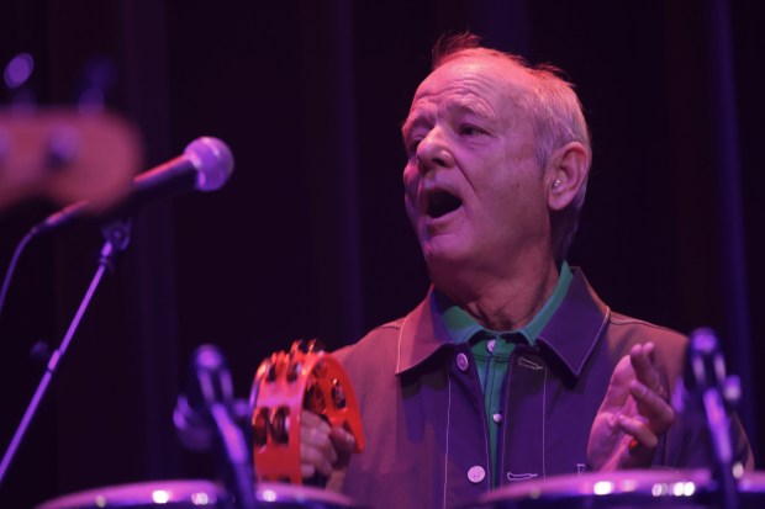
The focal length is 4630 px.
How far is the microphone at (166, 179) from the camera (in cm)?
407.9
